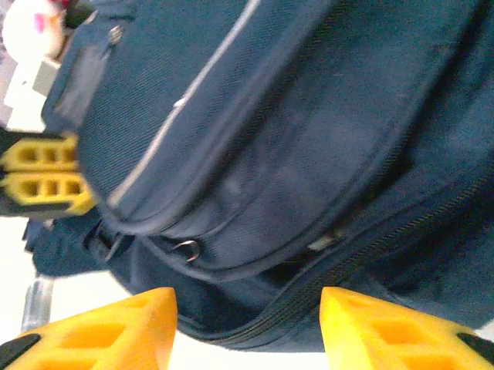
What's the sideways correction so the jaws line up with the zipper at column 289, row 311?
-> 1.5 cm right.
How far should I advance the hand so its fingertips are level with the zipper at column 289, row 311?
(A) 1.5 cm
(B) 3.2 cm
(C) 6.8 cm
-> A
